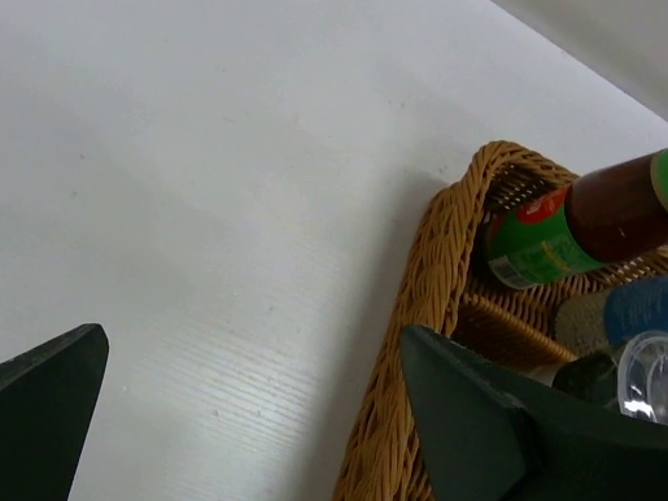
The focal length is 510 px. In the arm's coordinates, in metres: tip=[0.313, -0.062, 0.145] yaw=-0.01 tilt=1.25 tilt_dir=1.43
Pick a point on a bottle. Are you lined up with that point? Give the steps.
Bottle: at (627, 208)
Spot straight below the gripper: (167, 391)
Gap right in the image ≈ 0.201 m
Gap up in the image ≈ 0.083 m
Image right, in the arm's axes = (cos(yaw), sin(yaw)) = (cos(-0.01), sin(-0.01)) = (1.000, -0.010)
Image up, in the arm's axes = (-sin(yaw), cos(yaw)) = (0.010, 1.000)
Move = gap right · image right + gap up · image up = 0.201 · (1.000, -0.010) + 0.083 · (0.010, 1.000) = (0.202, 0.081) m
New position = tip + move = (0.313, -0.062) + (0.202, 0.081) = (0.515, 0.019) m
Length of the move = √(0.202² + 0.081²) = 0.218 m
Lined up (within 0.02 m)? 0.218 ≥ 0.02, so no
